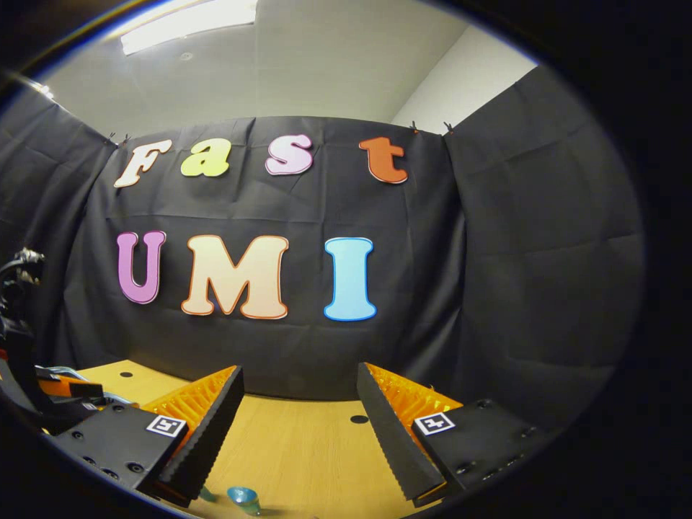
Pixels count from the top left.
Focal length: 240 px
Query: Estimate the camera's range to pixel 305,406. Don't use digits.
Result: twenty-five inches
Query: Need to know the nearer one: pixel 175,362 or pixel 194,153.
Result: pixel 175,362
Query: Which is the more faraway one, pixel 347,95 or pixel 435,406?
Result: pixel 347,95
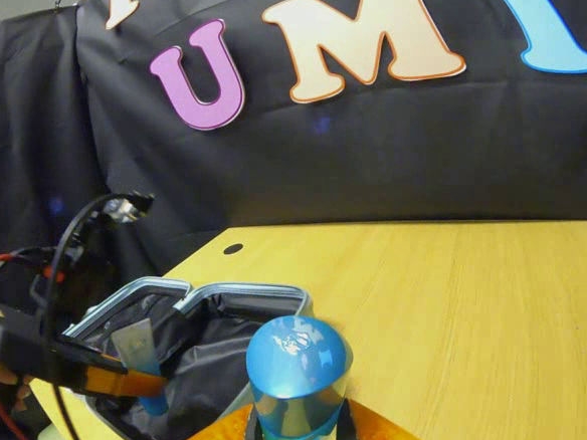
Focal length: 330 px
Query: Estimate the camera's range to pixel 495,172. Don't use digits.
Result: twenty-four inches
Query: Need to know the nearer one: pixel 96,54 or pixel 38,398.
Result: pixel 38,398
Query: Which is the more faraway one, pixel 466,312 or pixel 203,67?
Result: pixel 203,67
